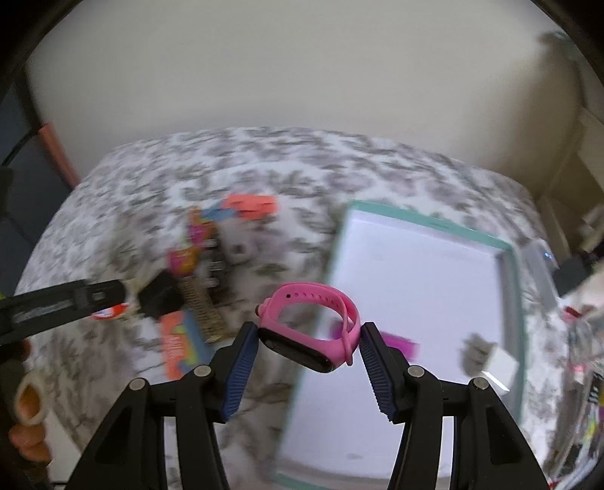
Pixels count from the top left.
depth of the surface at [162, 188]
Answer in meters. Return JSON.
=> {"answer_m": 0.355}
Estimate the true distance between the surface at [270, 179] and the surface at [440, 142]. Answer in meters. Return JSON.
=> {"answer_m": 0.339}
Which one is more in the foreground, the surface at [181, 392] or the surface at [270, 179]? Return JSON.
=> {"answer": "surface at [181, 392]"}
